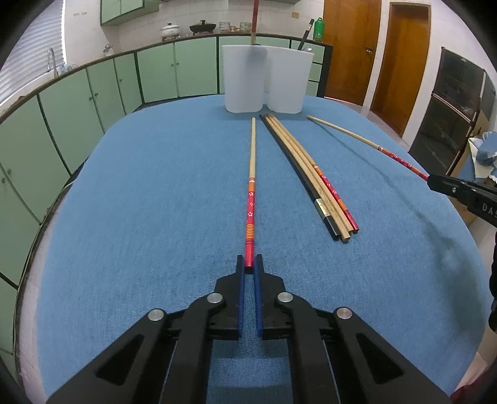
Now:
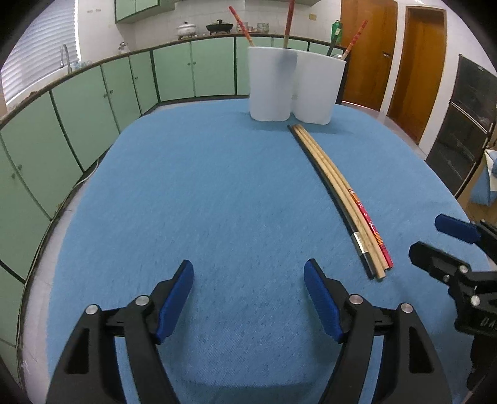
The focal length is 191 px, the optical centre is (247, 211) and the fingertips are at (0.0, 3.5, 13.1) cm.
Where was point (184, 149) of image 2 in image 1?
[162, 140]
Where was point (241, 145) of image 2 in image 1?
[214, 134]
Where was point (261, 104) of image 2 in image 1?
[235, 97]
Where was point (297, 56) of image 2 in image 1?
[267, 51]
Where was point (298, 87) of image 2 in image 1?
[270, 81]
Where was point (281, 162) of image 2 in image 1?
[251, 145]
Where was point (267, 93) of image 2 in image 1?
[240, 87]
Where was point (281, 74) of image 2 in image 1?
[251, 69]
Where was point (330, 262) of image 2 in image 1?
[293, 224]
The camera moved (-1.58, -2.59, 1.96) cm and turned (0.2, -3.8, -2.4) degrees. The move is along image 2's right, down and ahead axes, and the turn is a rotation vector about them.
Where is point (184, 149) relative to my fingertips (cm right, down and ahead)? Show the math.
In image 1: (162, 140)
Lens distortion: too large to triangulate
Depth ≈ 22.7 cm
Right of the camera ≈ -8.1 cm
Down from the camera ≈ -7.9 cm
From the fingertips = (right, down, depth) - fingertips = (-8.1, -7.9, 22.7) - (0.0, 3.5, 13.1) = (-8.1, -11.4, 9.6) cm
Between the fingers? no
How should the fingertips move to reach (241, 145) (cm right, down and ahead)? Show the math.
In image 1: (214, 134)
Lens distortion: too large to triangulate
Depth ≈ 23.0 cm
Right of the camera ≈ -0.8 cm
Down from the camera ≈ -8.2 cm
From the fingertips = (right, down, depth) - fingertips = (-0.8, -8.2, 23.0) - (0.0, 3.5, 13.1) = (-0.8, -11.7, 9.9) cm
Between the fingers? no
